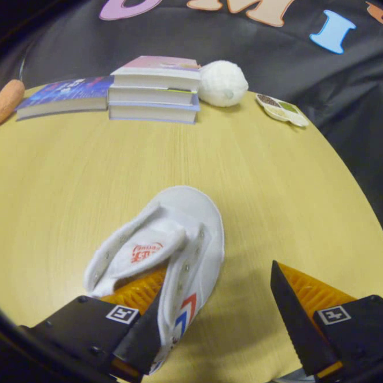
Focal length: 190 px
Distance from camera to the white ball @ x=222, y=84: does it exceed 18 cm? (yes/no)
yes
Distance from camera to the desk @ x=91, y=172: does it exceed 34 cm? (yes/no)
no
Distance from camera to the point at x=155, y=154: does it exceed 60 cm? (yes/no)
no
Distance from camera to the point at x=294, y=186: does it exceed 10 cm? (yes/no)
yes
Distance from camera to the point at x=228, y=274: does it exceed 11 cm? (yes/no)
yes
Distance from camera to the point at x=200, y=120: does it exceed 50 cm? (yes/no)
no
